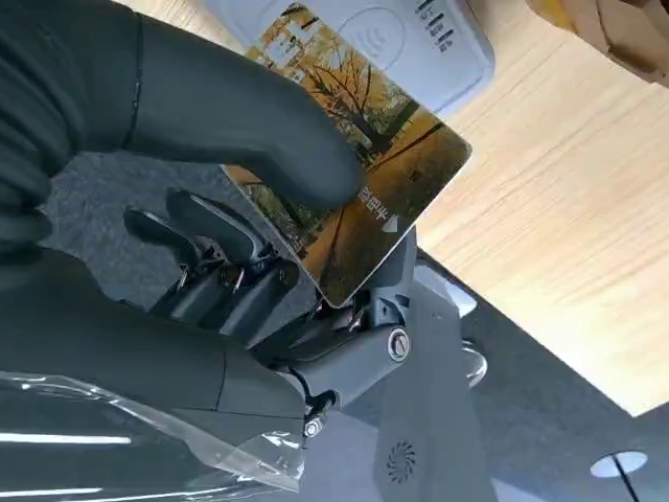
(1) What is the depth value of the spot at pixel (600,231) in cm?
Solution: 30.8 cm
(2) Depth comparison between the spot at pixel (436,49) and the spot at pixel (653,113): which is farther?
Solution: the spot at pixel (653,113)
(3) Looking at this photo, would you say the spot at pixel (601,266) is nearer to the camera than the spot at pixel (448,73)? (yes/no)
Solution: no
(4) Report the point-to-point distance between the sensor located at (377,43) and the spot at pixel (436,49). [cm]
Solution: 2.9 cm
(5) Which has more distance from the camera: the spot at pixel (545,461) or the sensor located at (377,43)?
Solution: the spot at pixel (545,461)
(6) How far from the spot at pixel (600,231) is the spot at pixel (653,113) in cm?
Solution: 8.6 cm
